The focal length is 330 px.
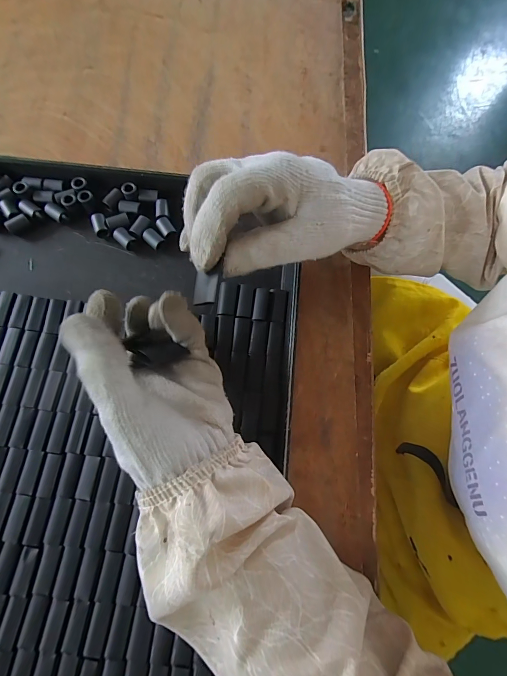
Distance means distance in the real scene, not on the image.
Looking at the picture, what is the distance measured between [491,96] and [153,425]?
1.95 metres

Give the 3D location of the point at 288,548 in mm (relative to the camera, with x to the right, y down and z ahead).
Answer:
(22, 133, 208)

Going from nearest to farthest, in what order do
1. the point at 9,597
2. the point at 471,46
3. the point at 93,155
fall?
the point at 9,597
the point at 93,155
the point at 471,46

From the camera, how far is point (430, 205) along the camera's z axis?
0.25 m

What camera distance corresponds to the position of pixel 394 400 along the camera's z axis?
44.4 cm

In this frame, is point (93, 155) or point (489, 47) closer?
point (93, 155)

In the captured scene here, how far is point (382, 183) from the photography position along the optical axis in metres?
0.25

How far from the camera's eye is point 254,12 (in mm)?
434

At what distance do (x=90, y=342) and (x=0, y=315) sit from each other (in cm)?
18.6

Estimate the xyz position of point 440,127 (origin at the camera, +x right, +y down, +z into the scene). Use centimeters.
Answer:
(76.1, -85.7, 134.8)

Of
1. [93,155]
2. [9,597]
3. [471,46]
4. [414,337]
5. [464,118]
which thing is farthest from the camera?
[471,46]

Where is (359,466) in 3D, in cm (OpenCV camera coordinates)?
(9.1, 11.0, 28.3)

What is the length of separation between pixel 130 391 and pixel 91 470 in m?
0.12

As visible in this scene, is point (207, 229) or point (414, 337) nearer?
point (207, 229)

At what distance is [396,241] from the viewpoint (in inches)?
10.29

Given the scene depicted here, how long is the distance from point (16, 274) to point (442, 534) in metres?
0.50

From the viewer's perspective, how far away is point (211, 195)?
18.7cm

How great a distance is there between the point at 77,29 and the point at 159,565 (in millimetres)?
591

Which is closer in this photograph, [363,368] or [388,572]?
[363,368]

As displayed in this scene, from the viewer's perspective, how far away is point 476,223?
0.28m

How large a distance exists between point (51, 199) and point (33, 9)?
314mm

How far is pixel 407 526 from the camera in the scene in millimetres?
377

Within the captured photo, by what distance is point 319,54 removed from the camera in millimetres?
408
